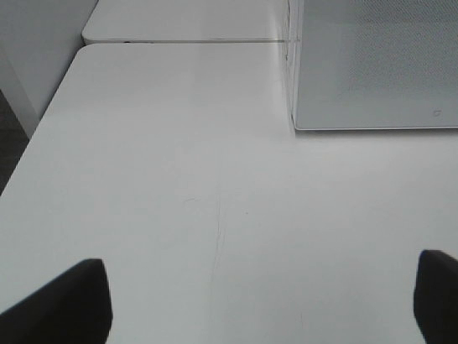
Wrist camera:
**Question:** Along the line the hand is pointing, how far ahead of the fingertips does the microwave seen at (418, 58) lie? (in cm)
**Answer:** Something like 35cm.

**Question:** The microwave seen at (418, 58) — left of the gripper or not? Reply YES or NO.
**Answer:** NO.

